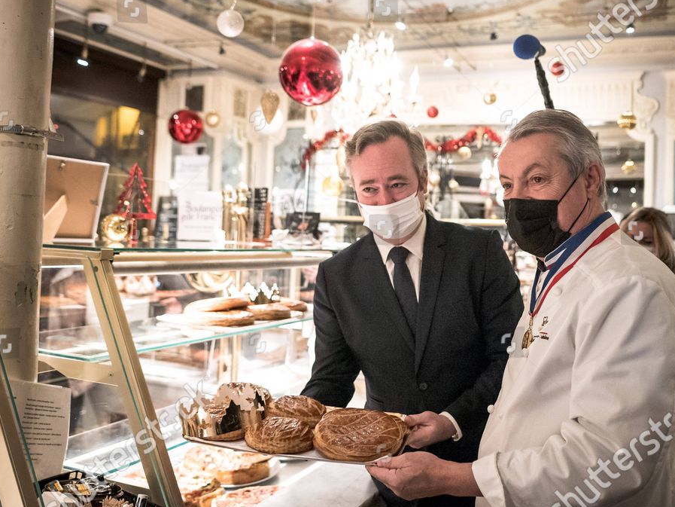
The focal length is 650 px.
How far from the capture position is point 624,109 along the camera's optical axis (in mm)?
8303

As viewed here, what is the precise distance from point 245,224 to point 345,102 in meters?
2.66

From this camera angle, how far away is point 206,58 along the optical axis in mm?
9766

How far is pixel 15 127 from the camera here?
1626 mm

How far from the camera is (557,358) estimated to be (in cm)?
133

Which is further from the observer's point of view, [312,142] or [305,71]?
[312,142]

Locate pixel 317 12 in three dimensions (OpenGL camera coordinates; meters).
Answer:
(-0.23, 2.97, -7.94)

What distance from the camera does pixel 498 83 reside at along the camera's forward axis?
906 centimetres

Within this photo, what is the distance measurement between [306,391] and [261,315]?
0.59m

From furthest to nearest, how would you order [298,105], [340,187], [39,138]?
[298,105], [340,187], [39,138]

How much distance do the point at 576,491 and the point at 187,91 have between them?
9824 millimetres

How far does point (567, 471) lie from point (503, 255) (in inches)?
37.8

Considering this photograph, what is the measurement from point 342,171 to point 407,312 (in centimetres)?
334

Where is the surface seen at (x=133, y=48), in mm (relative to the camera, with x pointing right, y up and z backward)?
(-2849, 2888, -9277)

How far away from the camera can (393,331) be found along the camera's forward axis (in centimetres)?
195

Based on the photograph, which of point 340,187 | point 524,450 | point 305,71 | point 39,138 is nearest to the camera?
point 524,450

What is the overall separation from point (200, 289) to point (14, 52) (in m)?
1.39

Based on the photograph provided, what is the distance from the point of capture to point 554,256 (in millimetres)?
1454

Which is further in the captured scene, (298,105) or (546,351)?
(298,105)

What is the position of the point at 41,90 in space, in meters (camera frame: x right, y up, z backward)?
(-0.75, 0.42, -1.70)

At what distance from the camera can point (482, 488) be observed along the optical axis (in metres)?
1.28

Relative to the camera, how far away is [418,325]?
6.32 feet

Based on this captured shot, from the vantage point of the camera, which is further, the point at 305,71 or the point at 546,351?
the point at 305,71
